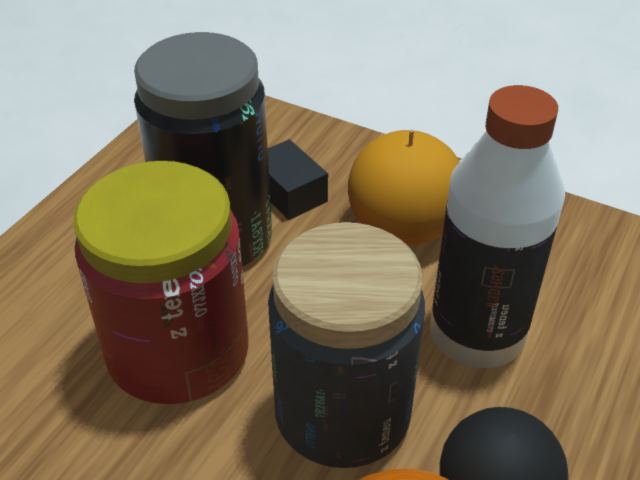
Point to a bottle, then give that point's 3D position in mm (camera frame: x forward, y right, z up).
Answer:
[498, 231], at (389, 82, 4)

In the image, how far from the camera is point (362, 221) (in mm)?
506

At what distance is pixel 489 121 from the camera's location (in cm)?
37.3

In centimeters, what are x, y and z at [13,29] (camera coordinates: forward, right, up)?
(71.1, -25.7, 17.6)

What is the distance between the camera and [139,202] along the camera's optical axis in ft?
1.295

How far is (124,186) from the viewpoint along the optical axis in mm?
403

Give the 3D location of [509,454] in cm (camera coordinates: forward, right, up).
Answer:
(35.8, 8.0, -9.0)

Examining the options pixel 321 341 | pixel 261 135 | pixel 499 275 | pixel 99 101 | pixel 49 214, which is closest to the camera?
pixel 321 341

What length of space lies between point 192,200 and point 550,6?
46.9 centimetres

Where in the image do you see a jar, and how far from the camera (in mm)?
(345,342), 346 mm

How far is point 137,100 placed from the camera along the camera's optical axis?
448 millimetres

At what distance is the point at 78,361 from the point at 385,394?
0.183 meters

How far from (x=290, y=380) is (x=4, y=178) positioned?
0.298 m

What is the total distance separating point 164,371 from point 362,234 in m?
0.122

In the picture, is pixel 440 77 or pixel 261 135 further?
pixel 440 77

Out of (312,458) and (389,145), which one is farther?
(389,145)

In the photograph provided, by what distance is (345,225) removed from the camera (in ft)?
1.256

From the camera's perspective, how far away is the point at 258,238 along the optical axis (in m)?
0.502

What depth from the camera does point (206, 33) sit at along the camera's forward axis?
461 millimetres
